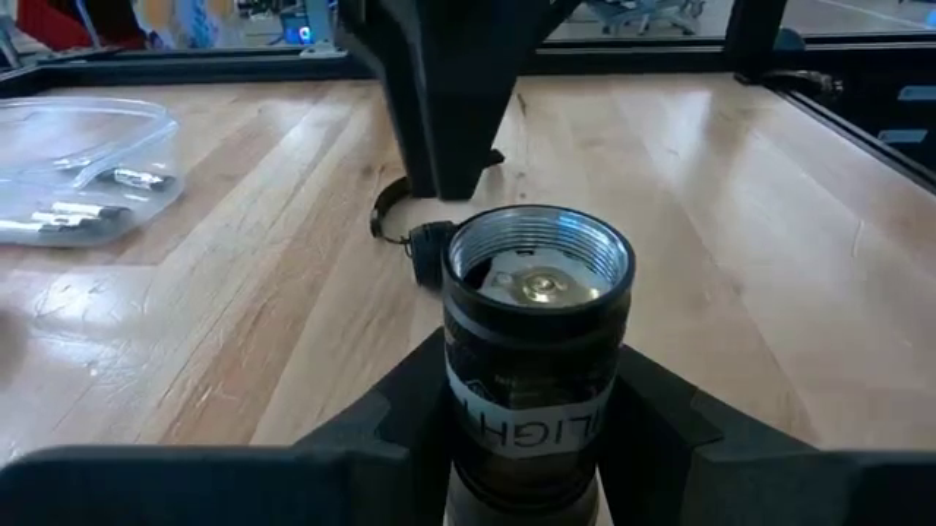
- What two moves in the plane at right angles to the fingers would put the TCP in line with the flashlight near (537, 260)? No need to be exact.
- right: 0 cm, up: 3 cm
- How much distance separates the camera from the flashlight near (537, 260)? No need to be exact.
- 8 cm
